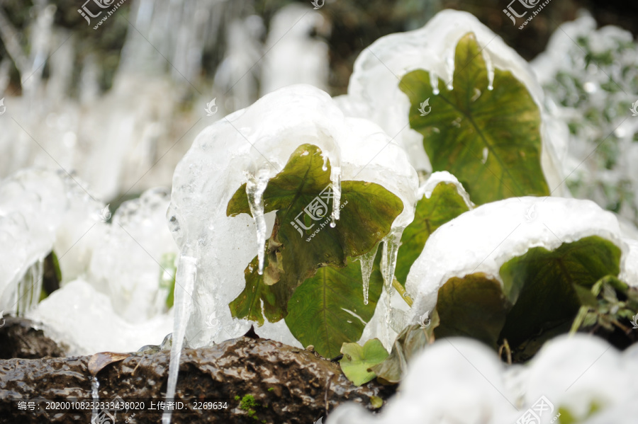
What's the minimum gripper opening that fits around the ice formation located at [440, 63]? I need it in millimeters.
161 millimeters.
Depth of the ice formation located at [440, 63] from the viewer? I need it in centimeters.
60.8 centimeters.
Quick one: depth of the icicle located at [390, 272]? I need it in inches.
19.0 inches.
